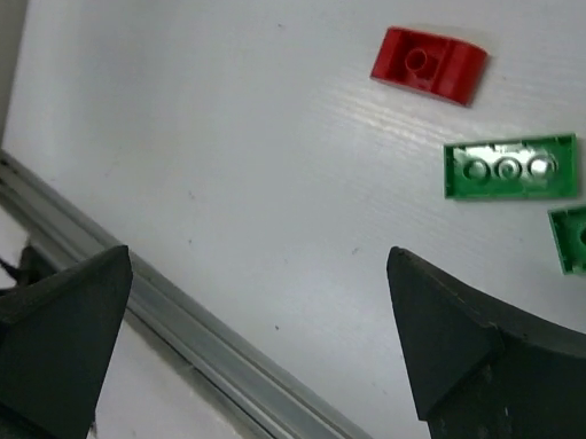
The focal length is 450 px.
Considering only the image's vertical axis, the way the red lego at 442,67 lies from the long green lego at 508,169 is up.
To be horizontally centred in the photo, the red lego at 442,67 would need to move left.
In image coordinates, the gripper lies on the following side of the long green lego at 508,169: left.
